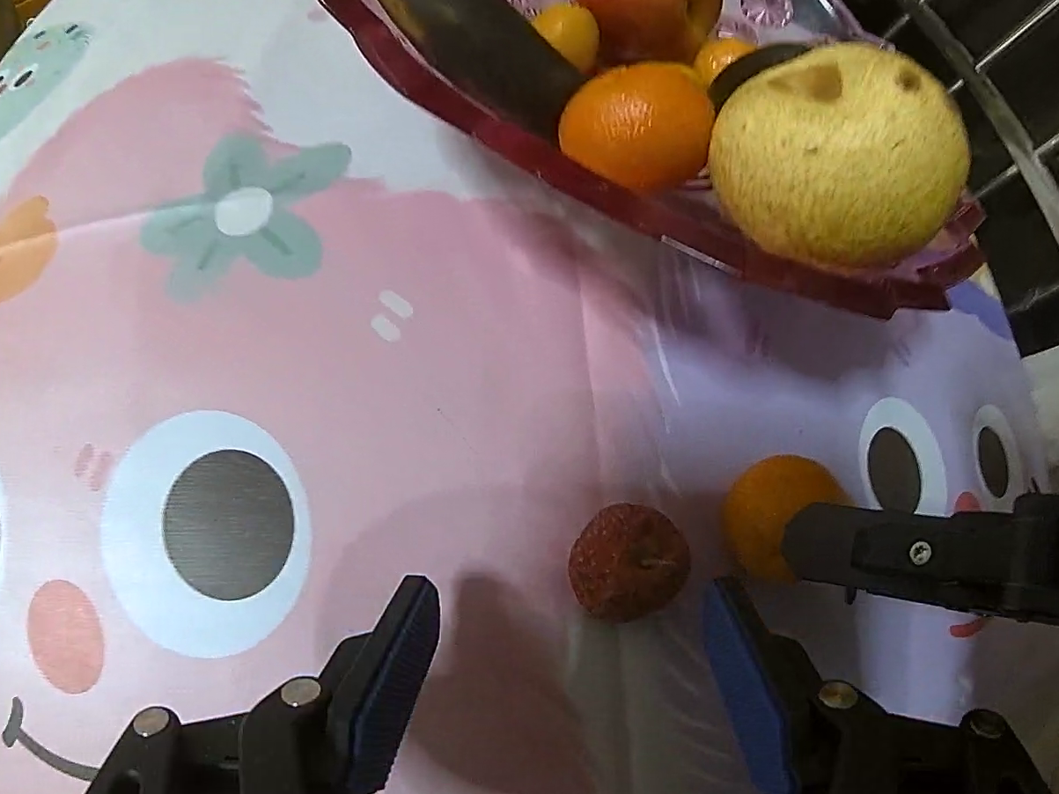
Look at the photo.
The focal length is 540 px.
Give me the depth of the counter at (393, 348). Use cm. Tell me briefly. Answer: Measured from the camera, the counter at (393, 348) is 15.2 cm away.
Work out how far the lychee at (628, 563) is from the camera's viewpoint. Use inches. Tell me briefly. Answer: Along the camera's viewing axis, the lychee at (628, 563) is 5.2 in out.
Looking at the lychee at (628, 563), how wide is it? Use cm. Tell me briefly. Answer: The lychee at (628, 563) measures 3.3 cm across.
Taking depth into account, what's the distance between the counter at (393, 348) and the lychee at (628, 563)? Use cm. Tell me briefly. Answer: The lychee at (628, 563) lies at a distance from the counter at (393, 348) of about 9.1 cm.
